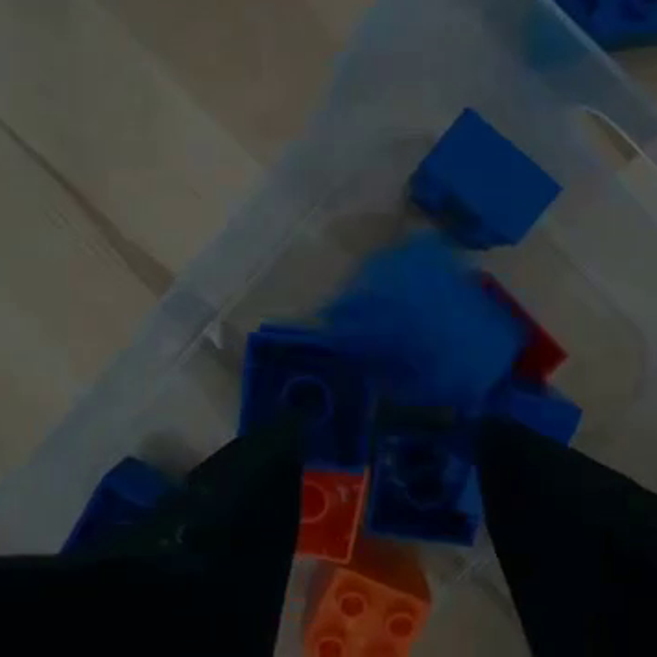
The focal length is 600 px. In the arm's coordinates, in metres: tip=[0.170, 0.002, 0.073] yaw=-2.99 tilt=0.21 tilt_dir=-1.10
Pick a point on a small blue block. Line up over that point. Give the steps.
Small blue block: pixel (478, 187)
Going straight down, the gripper lands at: (392, 383)
Offset right in the picture ~ 0.021 m
Offset up in the picture ~ 0.047 m
Picture right, in the arm's axes = (cos(yaw), sin(yaw)) = (cos(-2.99), sin(-2.99)) = (-0.989, -0.151)
Picture up, in the arm's axes = (-sin(yaw), cos(yaw)) = (0.151, -0.989)
Move = offset right * picture right + offset up * picture up = 0.021 * (-0.989, -0.151) + 0.047 * (0.151, -0.989) = (-0.014, -0.050) m
Target = tip + move = (0.170, 0.002) + (-0.014, -0.050) = (0.156, -0.048) m
Length of the move = sqrt((-0.014)**2 + (-0.050)**2) = 0.052 m
Already lined up (within 0.02 m)? 0.052 >= 0.02, so no
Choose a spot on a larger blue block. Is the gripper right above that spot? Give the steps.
Larger blue block: pixel (626, 19)
Going straight down, the gripper lands at: (392, 383)
Offset right in the picture ~ 0.062 m
Offset up in the picture ~ 0.093 m
Picture right, in the arm's axes = (cos(yaw), sin(yaw)) = (cos(-2.99), sin(-2.99)) = (-0.989, -0.151)
Picture up, in the arm's axes = (-sin(yaw), cos(yaw)) = (0.151, -0.989)
Move = offset right * picture right + offset up * picture up = 0.062 * (-0.989, -0.151) + 0.093 * (0.151, -0.989) = (-0.047, -0.101) m
Target = tip + move = (0.170, 0.002) + (-0.047, -0.101) = (0.123, -0.099) m
Length of the move = sqrt((-0.047)**2 + (-0.101)**2) = 0.111 m
Lined up (within 0.02 m)? 0.111 >= 0.02, so no
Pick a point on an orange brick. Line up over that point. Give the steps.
Orange brick: pixel (368, 600)
Going straight down, the gripper lands at: (392, 383)
Offset right in the picture ~ -0.006 m
Offset up in the picture ~ -0.072 m
Picture right, in the arm's axes = (cos(yaw), sin(yaw)) = (cos(-2.99), sin(-2.99)) = (-0.989, -0.151)
Picture up, in the arm's axes = (-sin(yaw), cos(yaw)) = (0.151, -0.989)
Move = offset right * picture right + offset up * picture up = -0.006 * (-0.989, -0.151) + (-0.072) * (0.151, -0.989) = (-0.005, 0.072) m
Target = tip + move = (0.170, 0.002) + (-0.005, 0.072) = (0.165, 0.074) m
Length of the move = sqrt((-0.005)**2 + 0.072**2) = 0.072 m
Already lined up (within 0.02 m)? 0.072 >= 0.02, so no
